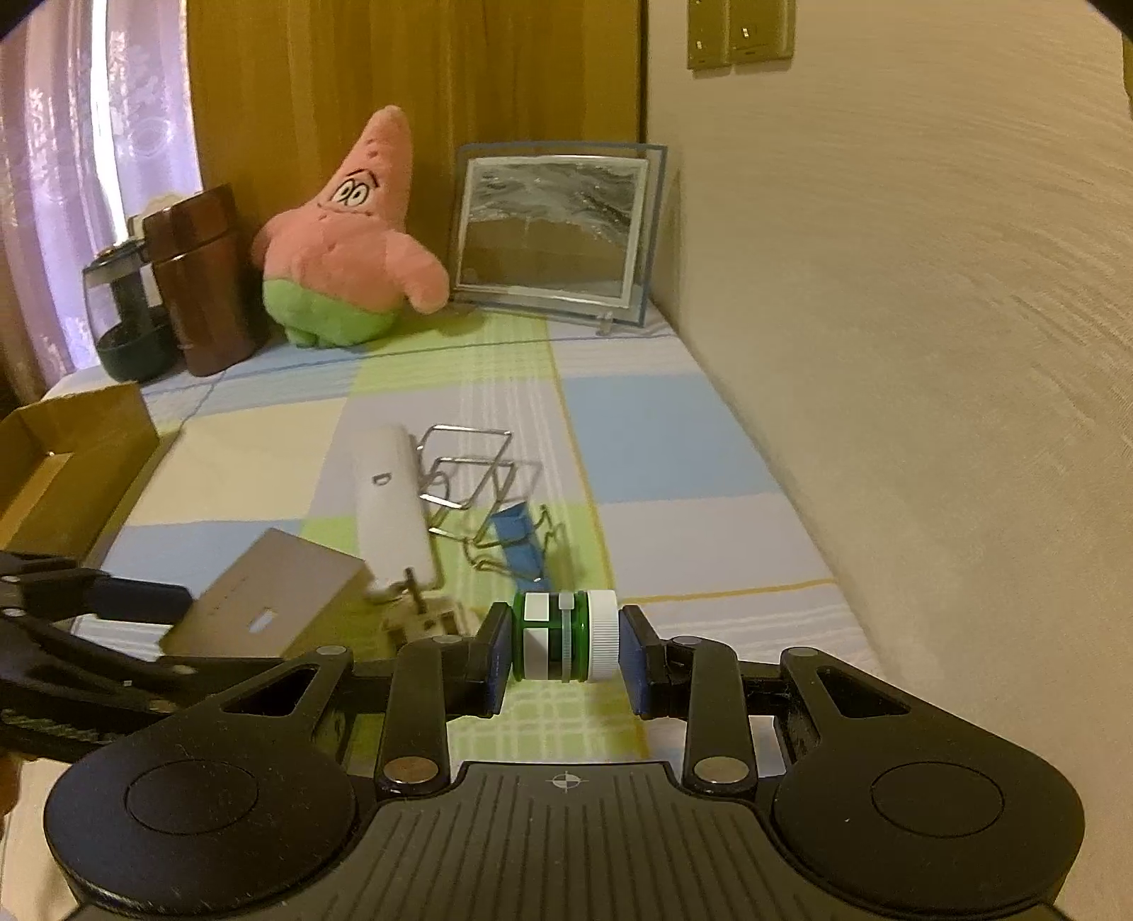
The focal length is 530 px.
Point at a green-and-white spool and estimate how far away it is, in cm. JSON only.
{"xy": [572, 628], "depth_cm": 13.3}
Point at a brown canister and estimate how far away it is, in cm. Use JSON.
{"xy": [195, 247], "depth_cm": 39.4}
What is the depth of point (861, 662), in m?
0.210
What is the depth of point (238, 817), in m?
0.042
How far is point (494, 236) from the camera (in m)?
0.481
